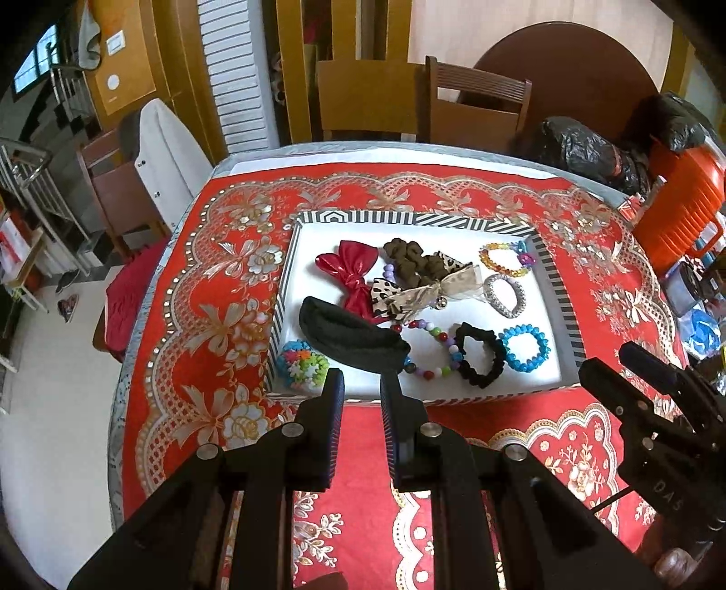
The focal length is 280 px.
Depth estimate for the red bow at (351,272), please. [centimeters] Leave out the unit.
30.2
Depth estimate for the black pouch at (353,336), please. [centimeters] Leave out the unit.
24.4
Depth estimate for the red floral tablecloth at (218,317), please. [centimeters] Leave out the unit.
29.4
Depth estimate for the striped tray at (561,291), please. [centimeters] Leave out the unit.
28.4
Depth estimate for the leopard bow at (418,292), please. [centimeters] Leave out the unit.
27.8
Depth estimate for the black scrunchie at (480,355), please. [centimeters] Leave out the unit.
27.3
